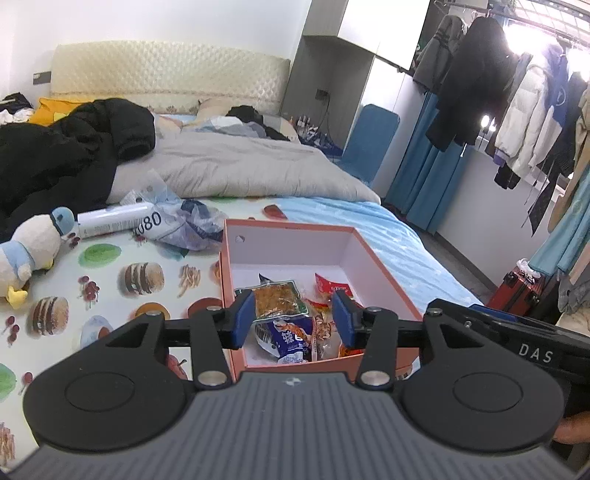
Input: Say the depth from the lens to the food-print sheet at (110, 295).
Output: Depth: 17.1 in.
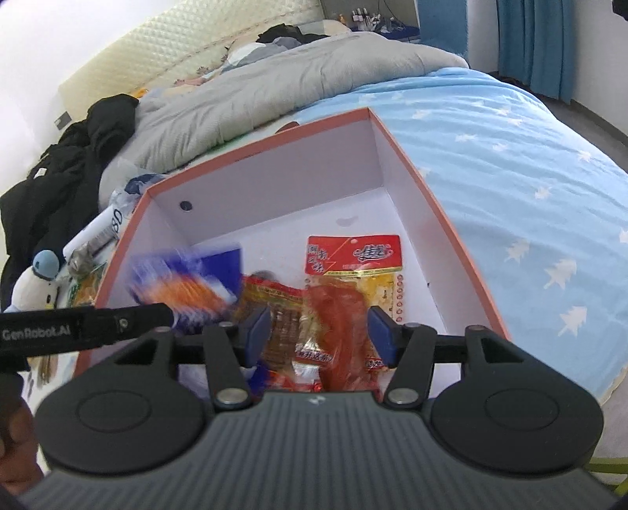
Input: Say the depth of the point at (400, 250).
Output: Depth: 11.8 in.
